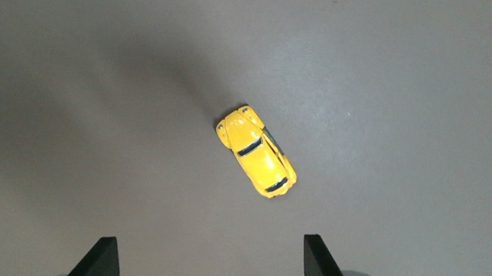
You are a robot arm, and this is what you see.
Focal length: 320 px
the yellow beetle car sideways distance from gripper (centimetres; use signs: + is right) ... 2
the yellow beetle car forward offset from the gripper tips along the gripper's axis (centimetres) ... 14
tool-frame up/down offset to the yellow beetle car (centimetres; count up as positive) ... 4
